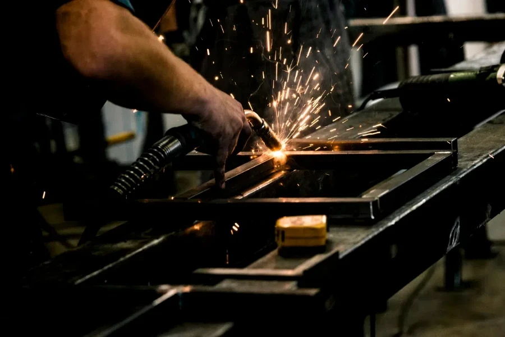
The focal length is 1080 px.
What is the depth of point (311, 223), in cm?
163.7
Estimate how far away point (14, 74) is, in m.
1.83
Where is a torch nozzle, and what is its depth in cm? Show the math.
Pixel: (264, 131)
Edge pixels: (246, 110), (279, 149)
Span in the image = √((279 − 246)² + (149 − 110)²) = 51 px
Actual span ≈ 10.2 cm
Depth = focal length × actual span ÷ span in the image = 1080 × 10.2 ÷ 51 = 216.0 cm
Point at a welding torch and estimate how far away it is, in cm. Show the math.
Pixel: (178, 149)
Edge pixels: (110, 186), (265, 122)
Span in the image = √((265 − 110)² + (186 − 122)²) = 168 px
Actual span ≈ 29.0 cm
Depth = focal length × actual span ÷ span in the image = 1080 × 29.0 ÷ 168 = 186.4 cm
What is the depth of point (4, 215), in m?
2.01
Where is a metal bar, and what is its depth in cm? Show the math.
Pixel: (321, 145)
Edge pixels: (173, 163), (456, 140)
Span in the image = √((456 − 173)² + (163 − 140)²) = 284 px
Actual span ≈ 58.8 cm
Depth = focal length × actual span ÷ span in the image = 1080 × 58.8 ÷ 284 = 223.6 cm
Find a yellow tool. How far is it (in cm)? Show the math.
Pixel: (301, 231)
Edge pixels: (275, 233), (326, 229)
Span in the image = √((326 − 275)² + (233 − 229)²) = 51 px
Actual span ≈ 7.6 cm
Depth = focal length × actual span ÷ span in the image = 1080 × 7.6 ÷ 51 = 160.9 cm
